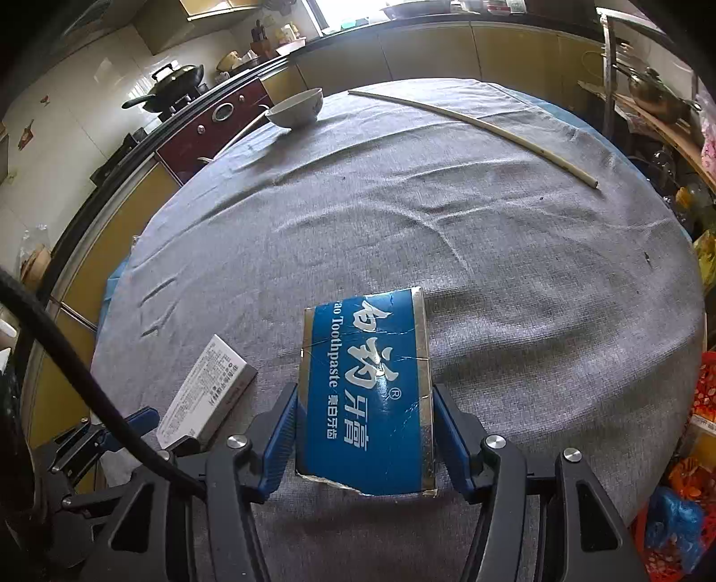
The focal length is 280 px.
[INFO] viewer distance to the spot at pixel (x=338, y=474): 8.7 centimetres
[INFO] camera-to-spot at pixel (x=291, y=478) distance: 13.6 centimetres
[INFO] measured depth of the spot at pixel (x=255, y=540): 4.3 centimetres
[INFO] farther target (the spot at pixel (x=522, y=113), the spot at pixel (x=416, y=202)): The spot at pixel (x=522, y=113)
[INFO] the spot at pixel (x=372, y=530) depth value: 11.0 centimetres
[INFO] the spot at pixel (x=367, y=333) depth from viewpoint: 11.2 centimetres
[INFO] measured distance the spot at pixel (x=416, y=202) to the spot at pixel (x=338, y=474): 20.4 centimetres
